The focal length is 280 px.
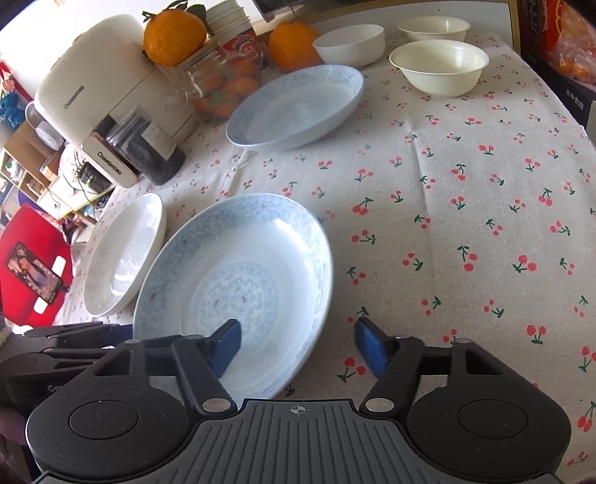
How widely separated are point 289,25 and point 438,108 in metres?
0.284

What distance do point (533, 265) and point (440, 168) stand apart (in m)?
0.107

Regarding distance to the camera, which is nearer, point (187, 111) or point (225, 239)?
point (225, 239)

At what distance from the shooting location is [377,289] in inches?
6.75

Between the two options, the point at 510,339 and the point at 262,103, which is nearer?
the point at 510,339

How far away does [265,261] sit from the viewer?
0.694ft

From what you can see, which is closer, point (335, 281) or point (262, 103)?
point (335, 281)

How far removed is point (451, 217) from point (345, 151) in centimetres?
12.3

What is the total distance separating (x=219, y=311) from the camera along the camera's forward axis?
20.6cm

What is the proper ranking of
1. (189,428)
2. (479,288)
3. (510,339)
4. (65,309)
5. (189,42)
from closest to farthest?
(189,428), (510,339), (479,288), (189,42), (65,309)

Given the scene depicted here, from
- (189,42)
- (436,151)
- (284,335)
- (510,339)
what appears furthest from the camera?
(189,42)

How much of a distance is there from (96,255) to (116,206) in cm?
16.1

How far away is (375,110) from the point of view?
26.7 centimetres

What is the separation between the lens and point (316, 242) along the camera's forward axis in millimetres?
177

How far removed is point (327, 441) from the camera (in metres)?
0.046

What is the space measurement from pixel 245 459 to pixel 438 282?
152 mm

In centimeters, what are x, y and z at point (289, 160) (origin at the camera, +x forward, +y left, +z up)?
(27.7, 1.0, 10.0)

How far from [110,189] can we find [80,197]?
27.5cm

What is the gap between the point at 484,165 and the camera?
0.593 feet

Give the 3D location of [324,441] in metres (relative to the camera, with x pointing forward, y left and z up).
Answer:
(0.046, -0.005, -0.036)

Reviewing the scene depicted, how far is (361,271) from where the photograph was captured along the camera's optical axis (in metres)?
0.183

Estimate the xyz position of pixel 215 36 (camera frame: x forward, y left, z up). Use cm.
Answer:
(35.0, 14.4, 37.9)

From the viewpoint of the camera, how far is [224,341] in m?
0.109
